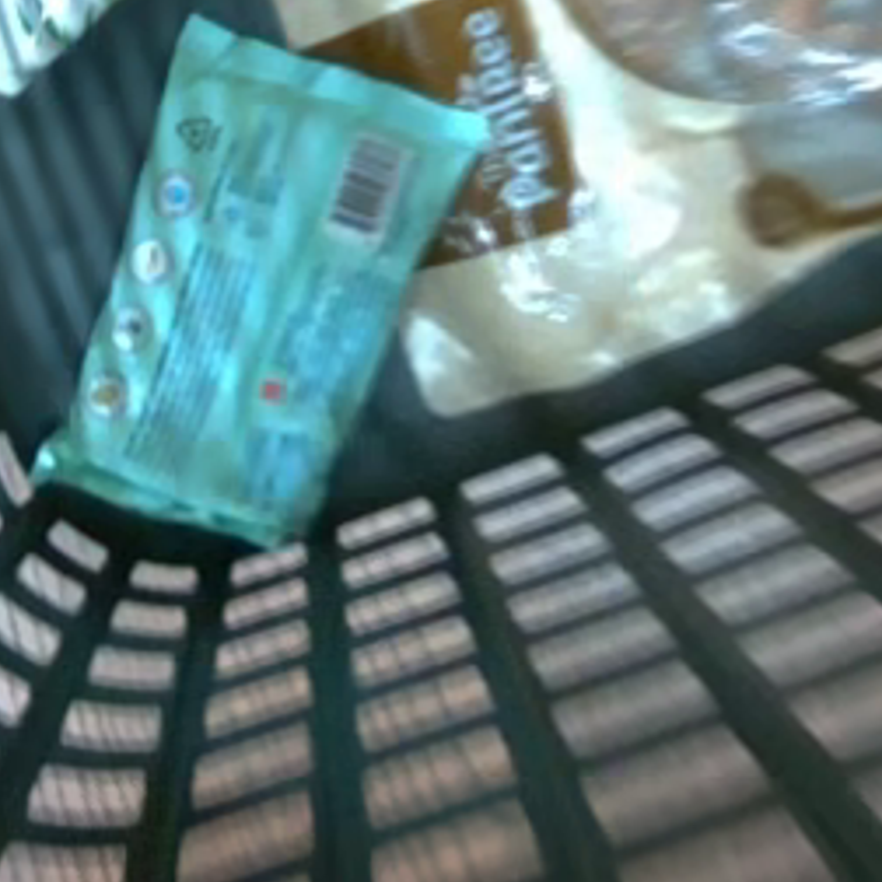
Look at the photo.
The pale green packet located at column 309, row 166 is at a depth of 30 cm.
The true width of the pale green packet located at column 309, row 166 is 8 cm.
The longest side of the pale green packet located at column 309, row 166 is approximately 13 cm.
